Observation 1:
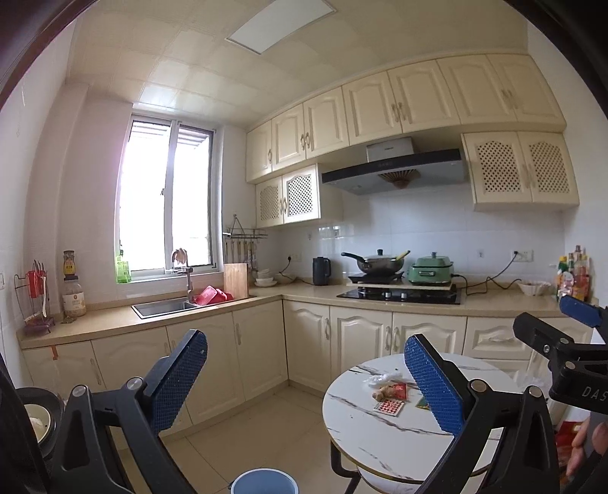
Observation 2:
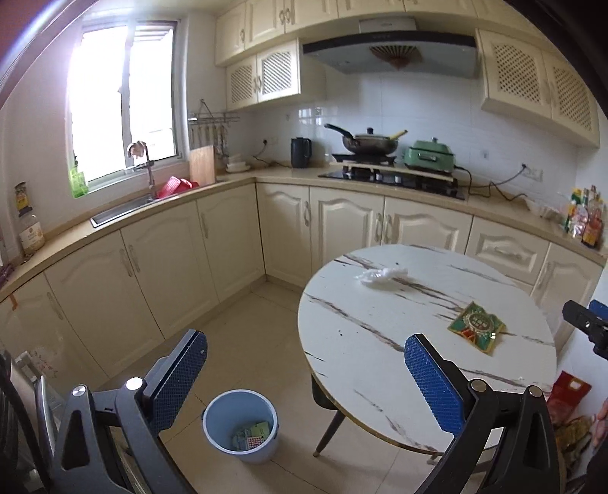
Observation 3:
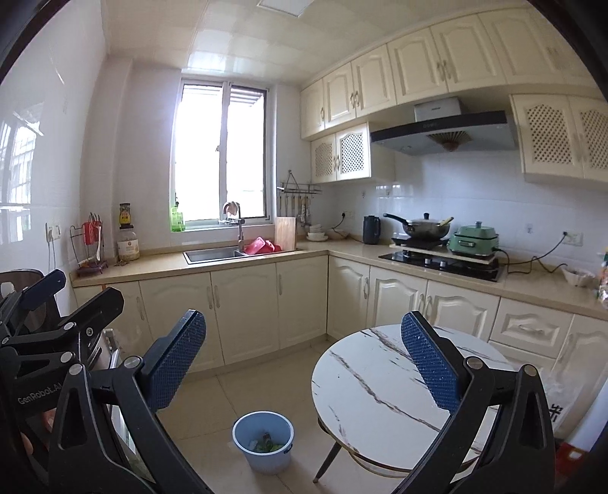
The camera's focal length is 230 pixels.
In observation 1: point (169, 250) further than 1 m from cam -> Yes.
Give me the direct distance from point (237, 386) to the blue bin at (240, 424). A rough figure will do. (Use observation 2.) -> The distance of point (237, 386) from the blue bin at (240, 424) is about 0.2 m.
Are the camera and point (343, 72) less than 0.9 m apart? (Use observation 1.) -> No.
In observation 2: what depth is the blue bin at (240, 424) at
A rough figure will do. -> The distance between the camera and the blue bin at (240, 424) comes out to 0.7 m.
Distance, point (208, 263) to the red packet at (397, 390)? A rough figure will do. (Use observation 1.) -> distance from point (208, 263) to the red packet at (397, 390) is roughly 1.9 m
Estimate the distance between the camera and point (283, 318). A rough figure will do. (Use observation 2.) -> By my estimate, point (283, 318) is 1.4 m from the camera.
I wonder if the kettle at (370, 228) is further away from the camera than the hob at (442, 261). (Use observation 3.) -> Yes.
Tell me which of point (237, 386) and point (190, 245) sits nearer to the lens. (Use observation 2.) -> Looking at point (237, 386) and point (190, 245), the camera sits closer to point (237, 386).
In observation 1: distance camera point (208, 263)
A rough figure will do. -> The distance between the camera and point (208, 263) comes out to 2.0 m.
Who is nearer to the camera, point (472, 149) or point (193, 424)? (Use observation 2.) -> For point (472, 149) versus point (193, 424), closer to the camera is point (193, 424).
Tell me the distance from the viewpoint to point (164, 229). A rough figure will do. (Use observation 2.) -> The camera is separated from point (164, 229) by 1.0 m.
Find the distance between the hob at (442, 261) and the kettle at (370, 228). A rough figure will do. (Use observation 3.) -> Measured point to point, the hob at (442, 261) and the kettle at (370, 228) are 0.8 m apart.
